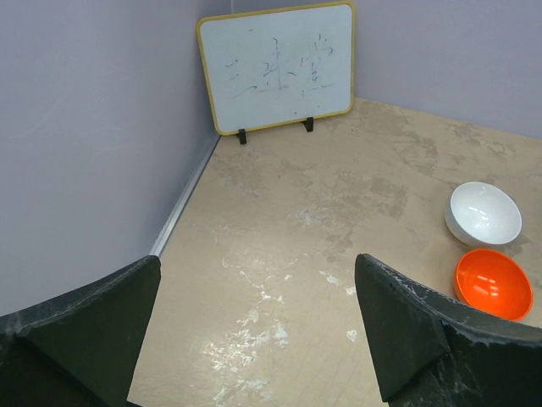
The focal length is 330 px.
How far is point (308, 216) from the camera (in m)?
0.605
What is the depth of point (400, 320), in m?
0.095
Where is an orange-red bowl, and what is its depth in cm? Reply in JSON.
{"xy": [489, 281], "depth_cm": 52.2}
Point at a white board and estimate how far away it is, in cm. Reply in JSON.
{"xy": [279, 65], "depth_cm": 63.1}
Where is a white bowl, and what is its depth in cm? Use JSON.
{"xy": [483, 216], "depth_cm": 58.1}
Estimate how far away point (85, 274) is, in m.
0.449
